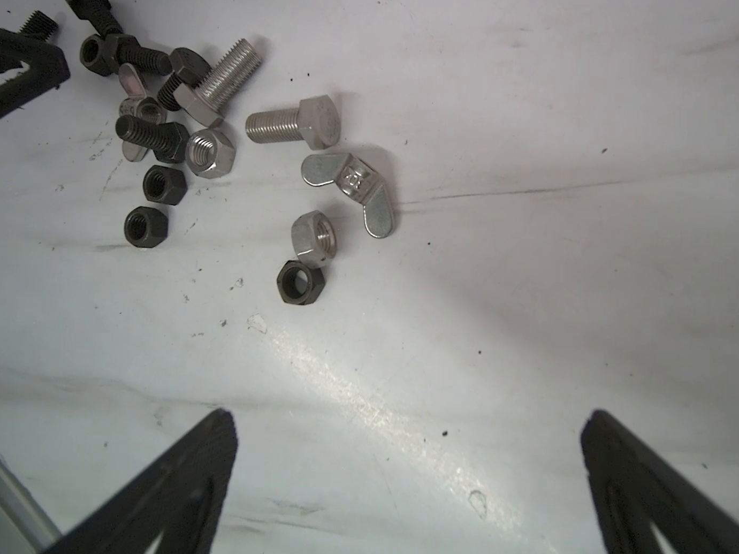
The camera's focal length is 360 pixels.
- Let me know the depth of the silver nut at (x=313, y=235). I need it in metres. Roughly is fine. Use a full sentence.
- The estimated depth of the silver nut at (x=313, y=235) from the camera is 0.17 m.
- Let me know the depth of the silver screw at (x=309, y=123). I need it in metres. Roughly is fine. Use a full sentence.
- The estimated depth of the silver screw at (x=309, y=123) from the camera is 0.17 m.
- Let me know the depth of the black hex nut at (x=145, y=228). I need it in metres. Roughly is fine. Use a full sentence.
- The estimated depth of the black hex nut at (x=145, y=228) from the camera is 0.22 m.
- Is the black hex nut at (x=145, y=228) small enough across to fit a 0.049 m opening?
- Yep.
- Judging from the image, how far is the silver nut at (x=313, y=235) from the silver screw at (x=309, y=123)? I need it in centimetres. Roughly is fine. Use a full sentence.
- The real-world distance between the silver nut at (x=313, y=235) and the silver screw at (x=309, y=123) is approximately 5 cm.
